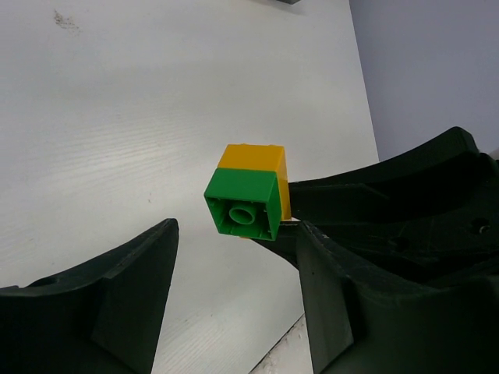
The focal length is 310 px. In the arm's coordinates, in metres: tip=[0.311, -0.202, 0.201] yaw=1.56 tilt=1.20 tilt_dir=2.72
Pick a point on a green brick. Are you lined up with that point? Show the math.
Green brick: pixel (243, 203)
Spot straight below the gripper: (225, 226)
Gap right in the picture ≈ -0.003 m
Gap up in the picture ≈ 0.010 m
Picture right, in the arm's axes = (cos(yaw), sin(yaw)) = (cos(1.56), sin(1.56)) = (0.011, 1.000)
Picture up, in the arm's axes = (-sin(yaw), cos(yaw)) = (-1.000, 0.011)
Move = gap right × picture right + gap up × picture up = -0.003 × (0.011, 1.000) + 0.010 × (-1.000, 0.011) = (-0.010, -0.003) m
New position = tip + move = (0.311, -0.202) + (-0.010, -0.003) = (0.301, -0.205) m
Length of the move = √((-0.010)² + (-0.003)²) = 0.010 m
Lined up (within 0.02 m)? 0.010 < 0.02, so yes
